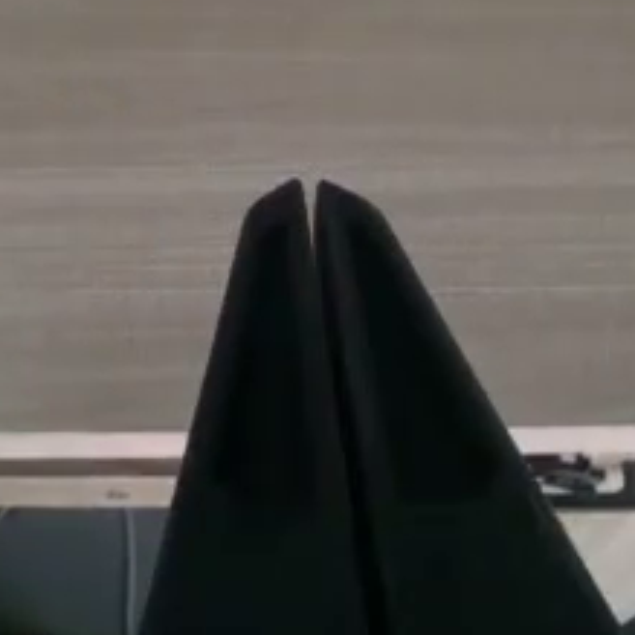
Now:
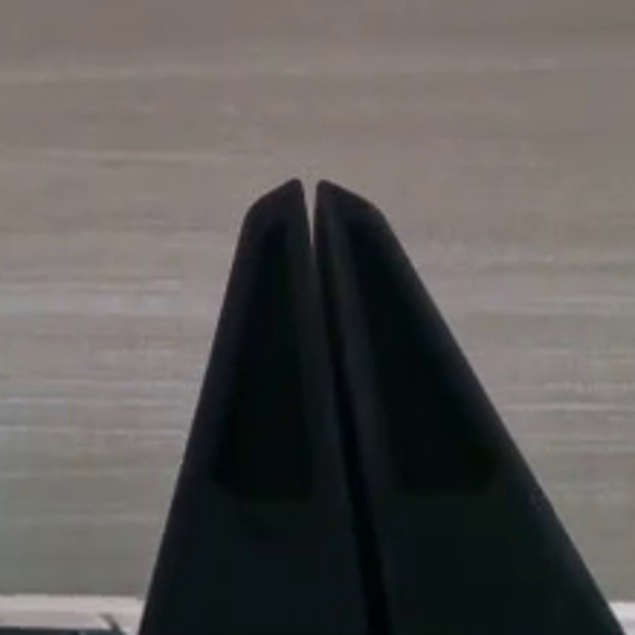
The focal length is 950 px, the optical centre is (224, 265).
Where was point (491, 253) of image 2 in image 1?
[584, 133]
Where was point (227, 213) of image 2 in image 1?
[337, 101]
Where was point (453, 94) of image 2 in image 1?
out of view
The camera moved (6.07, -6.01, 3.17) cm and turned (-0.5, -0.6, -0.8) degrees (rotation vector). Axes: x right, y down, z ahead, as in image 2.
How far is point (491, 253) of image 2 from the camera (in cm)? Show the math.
Same point in image 1: (584, 133)
Lens distortion: small
Corrected for the turn = (584, 133) rotated by (0.5, 0.6, 0.8) degrees = (598, 129)
Parallax in y = 129 - 253 = -124 px
Pixels from centre = 129 - 265 = -136 px
Depth = (focal length * move down - pixels from centre * move ahead) / parallax = (950 * (-6.01) - (-136) * 3.17) / (-124) = (-5709.5 - (-431.12)) / (-124) = -5278.38 / (-124) = 42.6 cm
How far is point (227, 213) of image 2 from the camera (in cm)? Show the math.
Same point in image 1: (337, 101)
Lens distortion: small
Corrected for the turn = (337, 101) rotated by (0.5, 0.6, 0.8) degrees = (350, 94)
Parallax in x = 350 - 227 = 123 px
Pixels from centre = 350 - 224 = 126 px
Depth = (focal length * move right - pixels from centre * move ahead) / parallax = (950 * 6.07 - 126 * 3.17) / 123 = (5766.5 - 399.42) / 123 = 5367.08 / 123 = 43.6 cm
